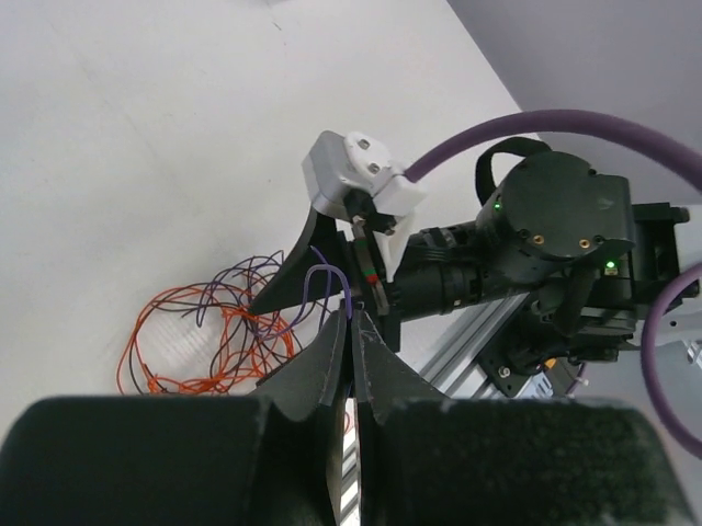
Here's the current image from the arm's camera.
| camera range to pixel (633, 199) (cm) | 69.7 |
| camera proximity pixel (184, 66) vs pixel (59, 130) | pixel (59, 130) |
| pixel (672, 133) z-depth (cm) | 60.5 |
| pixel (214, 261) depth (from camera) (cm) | 42.2 |
